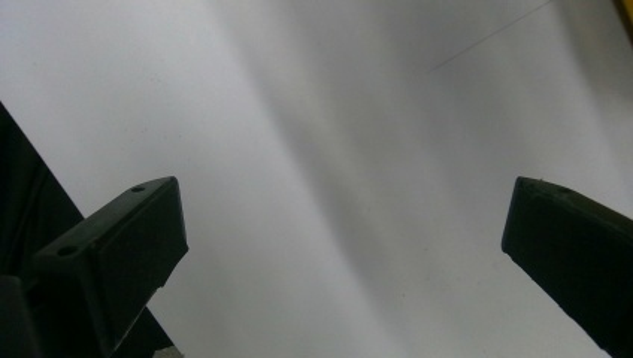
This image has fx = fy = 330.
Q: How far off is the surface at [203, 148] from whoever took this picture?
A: ~18.2 cm.
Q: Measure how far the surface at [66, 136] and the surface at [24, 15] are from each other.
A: ~6.5 cm.
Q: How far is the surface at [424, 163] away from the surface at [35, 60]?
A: ~22.0 cm.
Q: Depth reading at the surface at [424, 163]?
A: ~18.1 cm.
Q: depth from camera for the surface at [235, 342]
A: ~20.2 cm.
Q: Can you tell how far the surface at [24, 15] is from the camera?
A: ~17.1 cm.
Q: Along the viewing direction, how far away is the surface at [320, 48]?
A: ~17.2 cm.
